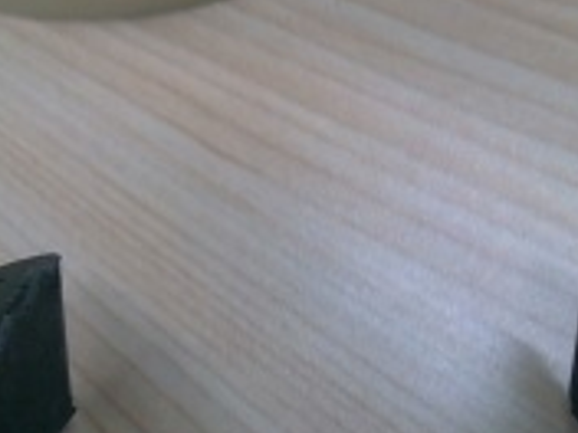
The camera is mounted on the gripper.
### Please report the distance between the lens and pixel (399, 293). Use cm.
11.3cm.

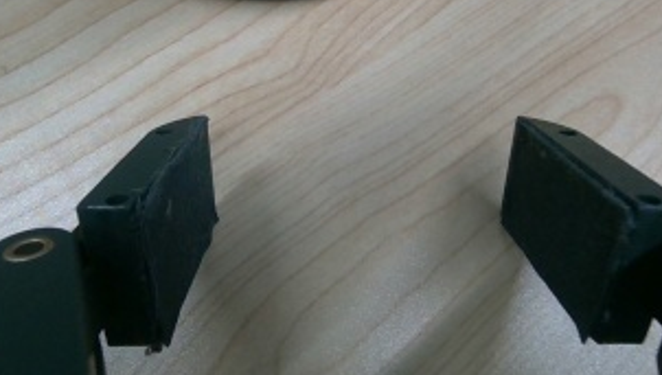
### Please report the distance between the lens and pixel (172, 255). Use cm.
7.6cm.

